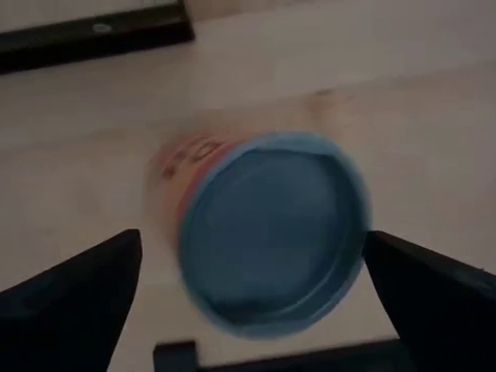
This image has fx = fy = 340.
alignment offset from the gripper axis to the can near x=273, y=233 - 5 millimetres right, 2 millimetres up
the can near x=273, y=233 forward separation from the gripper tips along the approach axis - 6 millimetres
